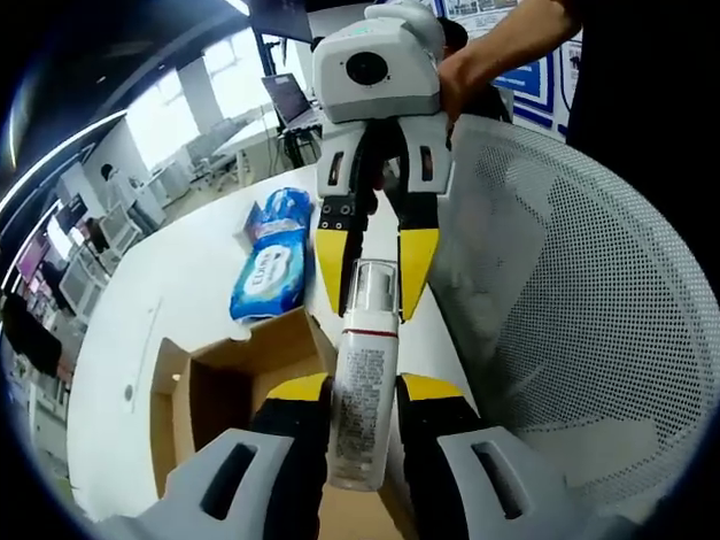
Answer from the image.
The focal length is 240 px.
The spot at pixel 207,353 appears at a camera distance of 213 mm.
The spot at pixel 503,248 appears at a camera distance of 215 mm.
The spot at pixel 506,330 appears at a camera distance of 208 mm.
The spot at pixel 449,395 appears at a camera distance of 81 mm.
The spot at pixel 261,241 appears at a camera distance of 421 mm.
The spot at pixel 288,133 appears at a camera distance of 803 mm.
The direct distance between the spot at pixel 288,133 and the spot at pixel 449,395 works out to 973 mm.
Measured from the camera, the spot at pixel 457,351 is 277 mm away.
